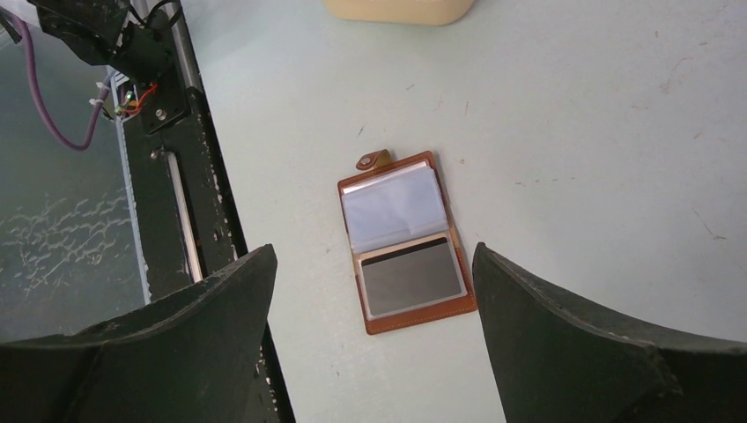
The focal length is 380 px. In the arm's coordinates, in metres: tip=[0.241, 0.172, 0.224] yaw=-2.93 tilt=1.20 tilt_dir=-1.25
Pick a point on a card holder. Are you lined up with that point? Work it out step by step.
Card holder: at (413, 282)
Spot straight below the gripper: (438, 293)
Gap right in the picture ≈ -0.021 m
Gap up in the picture ≈ 0.011 m
Picture right, in the arm's axes = (cos(yaw), sin(yaw)) = (cos(-2.93), sin(-2.93)) = (-0.978, -0.210)
Picture up, in the arm's axes = (-sin(yaw), cos(yaw)) = (0.210, -0.978)
Move = gap right × picture right + gap up × picture up = -0.021 × (-0.978, -0.210) + 0.011 × (0.210, -0.978) = (0.023, -0.006) m
Target = tip + move = (0.241, 0.172) + (0.023, -0.006) = (0.264, 0.166) m
Length of the move = √(0.023² + (-0.006)²) = 0.024 m
Lined up (within 0.02 m)? 0.024 ≥ 0.02, so no
